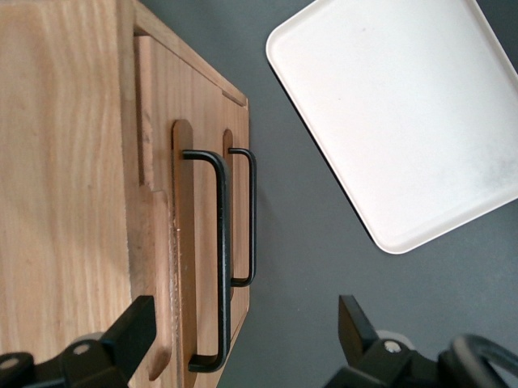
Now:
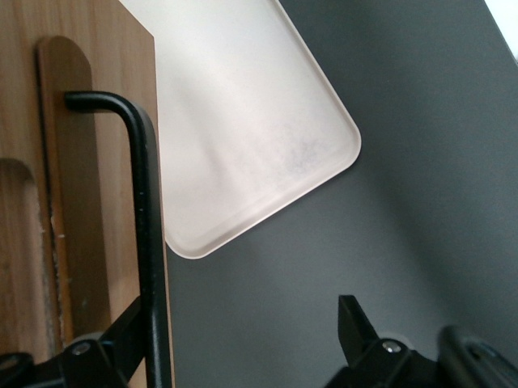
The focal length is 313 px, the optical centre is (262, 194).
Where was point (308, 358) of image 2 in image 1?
hidden
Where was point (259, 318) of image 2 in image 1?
[444, 308]
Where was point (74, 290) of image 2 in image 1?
moved
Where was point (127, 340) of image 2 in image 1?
on the gripper
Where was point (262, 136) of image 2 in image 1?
[464, 154]
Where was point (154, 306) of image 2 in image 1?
on the gripper
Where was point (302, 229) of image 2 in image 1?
[492, 234]
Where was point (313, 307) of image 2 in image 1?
[496, 301]
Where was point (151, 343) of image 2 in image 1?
on the gripper
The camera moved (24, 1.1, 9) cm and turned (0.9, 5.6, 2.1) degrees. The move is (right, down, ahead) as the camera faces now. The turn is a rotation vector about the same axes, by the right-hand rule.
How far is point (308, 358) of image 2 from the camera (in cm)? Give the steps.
Match in image 1: hidden, so can't triangulate
Estimated depth ~ 40.6 cm
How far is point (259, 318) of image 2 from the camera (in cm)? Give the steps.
Match in image 1: (444, 308)
Lens distortion: small
With the camera's turn undone = (444, 308) rotated by (-0.9, -5.6, -2.1) degrees = (410, 302)
Disparity in x = 410 - 259 = 151 px
Pixels from centre = 410 - 262 = 148 px
Depth = (focal length * move right - pixels from centre * move ahead) / disparity = (313 * 24 - 148 * 9) / 151 = (7512 - 1332) / 151 = 6180 / 151 = 40.9 cm
